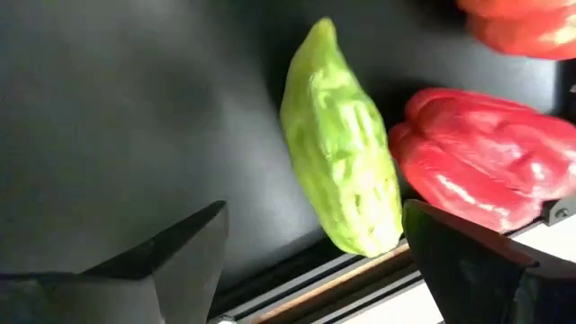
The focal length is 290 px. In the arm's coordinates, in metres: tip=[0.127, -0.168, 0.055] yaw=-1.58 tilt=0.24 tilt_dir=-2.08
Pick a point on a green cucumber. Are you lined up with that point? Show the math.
Green cucumber: at (342, 171)
Going straight down, the gripper lands at: (300, 170)
Gap right in the picture ≈ 0.016 m
Gap up in the picture ≈ 0.004 m
Picture right, in the arm's axes = (cos(yaw), sin(yaw)) = (cos(-1.58), sin(-1.58)) = (-0.009, -1.000)
Picture up, in the arm's axes = (-sin(yaw), cos(yaw)) = (1.000, -0.009)
Move = gap right · picture right + gap up · picture up = 0.016 · (-0.009, -1.000) + 0.004 · (1.000, -0.009) = (0.004, -0.016) m
New position = tip + move = (0.127, -0.168) + (0.004, -0.016) = (0.131, -0.184) m
Distance to move = √(0.004² + (-0.016)²) = 0.016 m
Lined up (within 0.02 m)? 0.016 < 0.02, so yes
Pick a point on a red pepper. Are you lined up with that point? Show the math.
Red pepper: at (487, 175)
Going straight down, the gripper lands at: (300, 170)
Gap right in the picture ≈ 0.089 m
Gap up in the picture ≈ -0.004 m
Picture right, in the arm's axes = (cos(yaw), sin(yaw)) = (cos(-1.58), sin(-1.58)) = (-0.009, -1.000)
Picture up, in the arm's axes = (-sin(yaw), cos(yaw)) = (1.000, -0.009)
Move = gap right · picture right + gap up · picture up = 0.089 · (-0.009, -1.000) + (-0.004) · (1.000, -0.009) = (-0.005, -0.089) m
New position = tip + move = (0.127, -0.168) + (-0.005, -0.089) = (0.122, -0.257) m
Distance to move = √((-0.005)² + (-0.089)²) = 0.089 m
Lined up (within 0.02 m)? 0.089 ≥ 0.02, so no
